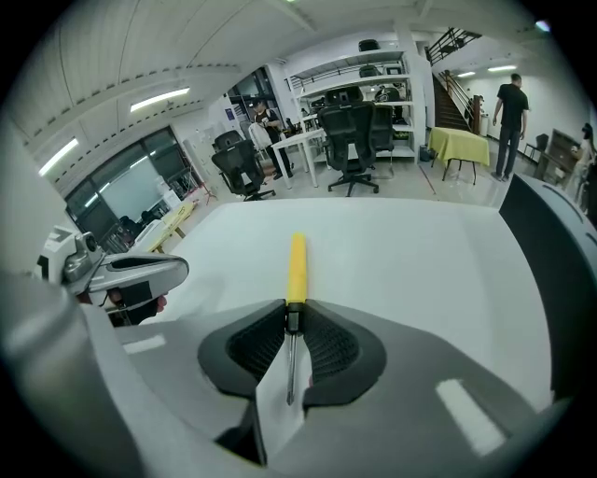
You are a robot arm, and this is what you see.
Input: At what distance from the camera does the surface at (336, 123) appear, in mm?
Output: 1054 mm.
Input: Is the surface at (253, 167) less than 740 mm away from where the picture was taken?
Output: No.
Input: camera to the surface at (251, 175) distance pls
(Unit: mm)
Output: 1733 mm.
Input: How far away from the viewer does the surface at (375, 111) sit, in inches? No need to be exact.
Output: 35 in.
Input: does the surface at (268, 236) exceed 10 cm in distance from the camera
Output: Yes.
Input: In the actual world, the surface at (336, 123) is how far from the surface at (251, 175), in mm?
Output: 1190 mm.
